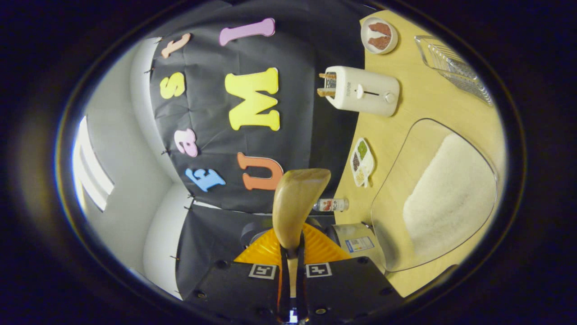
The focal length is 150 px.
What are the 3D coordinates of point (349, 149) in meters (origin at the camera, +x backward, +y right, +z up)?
(-0.728, 0.325, 0.094)

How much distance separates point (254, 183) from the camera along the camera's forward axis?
0.958m

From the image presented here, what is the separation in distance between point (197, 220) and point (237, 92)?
3.946 ft

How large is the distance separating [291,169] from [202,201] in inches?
38.32

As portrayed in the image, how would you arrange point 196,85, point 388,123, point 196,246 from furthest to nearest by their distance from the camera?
1. point 196,246
2. point 196,85
3. point 388,123

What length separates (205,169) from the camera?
0.945m

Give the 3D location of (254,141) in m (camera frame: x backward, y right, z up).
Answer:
(-0.776, -0.189, 0.145)

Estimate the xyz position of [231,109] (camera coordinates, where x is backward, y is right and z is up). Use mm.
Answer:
(-671, -299, 335)

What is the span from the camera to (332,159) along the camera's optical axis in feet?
2.537

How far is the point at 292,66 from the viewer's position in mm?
501

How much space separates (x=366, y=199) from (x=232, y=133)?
0.757 metres

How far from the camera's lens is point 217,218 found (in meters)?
1.056

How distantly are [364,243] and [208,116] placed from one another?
0.940 meters

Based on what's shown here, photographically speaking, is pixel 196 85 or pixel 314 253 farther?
pixel 196 85

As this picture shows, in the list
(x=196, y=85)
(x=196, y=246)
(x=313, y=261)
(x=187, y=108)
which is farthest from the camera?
(x=196, y=246)

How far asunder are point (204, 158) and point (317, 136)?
2.469 feet

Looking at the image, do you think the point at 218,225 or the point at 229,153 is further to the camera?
the point at 218,225

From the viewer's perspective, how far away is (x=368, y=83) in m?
0.235

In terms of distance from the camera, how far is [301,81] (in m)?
0.548

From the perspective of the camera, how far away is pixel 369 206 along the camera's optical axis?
44.9 cm

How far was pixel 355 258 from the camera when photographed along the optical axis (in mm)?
62

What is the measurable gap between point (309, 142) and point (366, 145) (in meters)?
0.315

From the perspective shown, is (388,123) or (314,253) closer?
(314,253)
